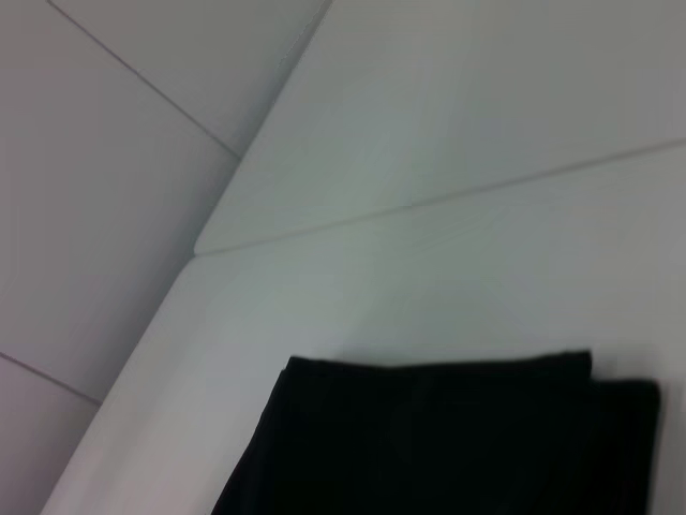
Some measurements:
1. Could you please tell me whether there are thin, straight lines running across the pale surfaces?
Yes, thin, straight lines run across the pale surfaces.
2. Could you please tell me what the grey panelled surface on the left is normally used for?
It looks like a wall, which is normally used to enclose or divide a space.
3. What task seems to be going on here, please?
Possibly handling or folding dark fabric
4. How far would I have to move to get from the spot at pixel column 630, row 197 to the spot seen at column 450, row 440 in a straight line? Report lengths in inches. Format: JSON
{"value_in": 6.6}
